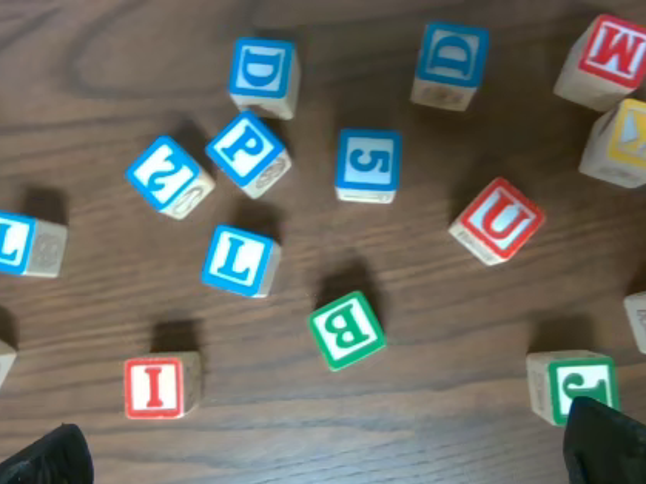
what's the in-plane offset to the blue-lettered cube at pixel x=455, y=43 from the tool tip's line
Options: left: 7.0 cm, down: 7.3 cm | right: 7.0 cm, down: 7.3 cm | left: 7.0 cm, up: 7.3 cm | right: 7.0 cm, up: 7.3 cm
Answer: right: 7.0 cm, up: 7.3 cm
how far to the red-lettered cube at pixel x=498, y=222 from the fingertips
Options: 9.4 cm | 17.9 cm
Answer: 17.9 cm
